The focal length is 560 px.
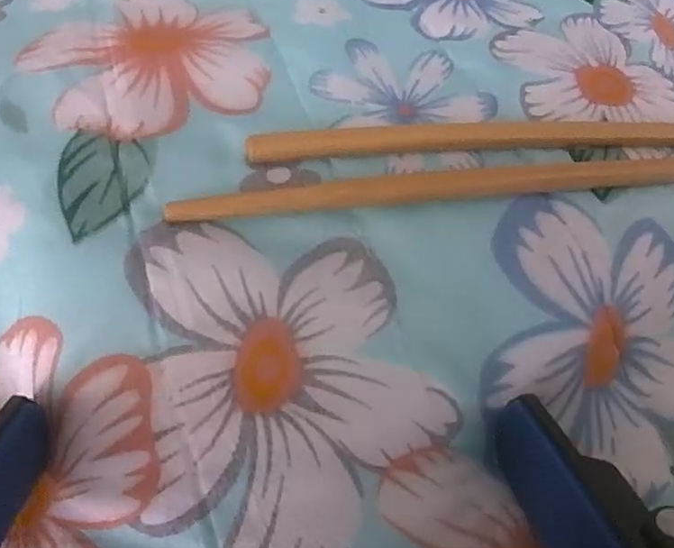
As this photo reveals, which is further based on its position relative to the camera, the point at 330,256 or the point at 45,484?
the point at 330,256

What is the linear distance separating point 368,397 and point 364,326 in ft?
0.047

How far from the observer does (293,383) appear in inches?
3.78

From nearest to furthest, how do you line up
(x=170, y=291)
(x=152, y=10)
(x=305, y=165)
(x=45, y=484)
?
(x=45, y=484)
(x=170, y=291)
(x=305, y=165)
(x=152, y=10)

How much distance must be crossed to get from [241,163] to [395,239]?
3.9 centimetres

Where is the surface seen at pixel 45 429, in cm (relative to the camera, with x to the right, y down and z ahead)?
(-5.0, 2.8, 8.5)

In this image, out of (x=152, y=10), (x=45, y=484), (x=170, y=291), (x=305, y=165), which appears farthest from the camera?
(x=152, y=10)

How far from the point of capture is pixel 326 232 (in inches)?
4.59

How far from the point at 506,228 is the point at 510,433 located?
4.9 cm

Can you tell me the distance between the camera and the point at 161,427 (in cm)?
8.8

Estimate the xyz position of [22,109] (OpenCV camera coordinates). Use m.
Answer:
(-0.078, -0.041, 0.119)

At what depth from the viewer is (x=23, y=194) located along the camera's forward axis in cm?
10.7

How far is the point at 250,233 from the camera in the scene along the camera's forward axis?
0.114 meters

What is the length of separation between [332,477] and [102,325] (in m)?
0.050

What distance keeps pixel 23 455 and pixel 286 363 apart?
4.9cm

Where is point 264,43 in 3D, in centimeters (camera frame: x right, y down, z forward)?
(-1.9, -6.5, 14.7)

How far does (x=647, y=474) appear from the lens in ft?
0.314

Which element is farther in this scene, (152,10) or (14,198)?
(152,10)

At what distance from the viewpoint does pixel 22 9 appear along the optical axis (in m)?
0.140

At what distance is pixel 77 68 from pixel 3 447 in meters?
0.102

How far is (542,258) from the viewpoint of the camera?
0.120 meters

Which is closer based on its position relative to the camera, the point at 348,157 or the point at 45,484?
the point at 45,484

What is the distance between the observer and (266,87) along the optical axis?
13.8cm
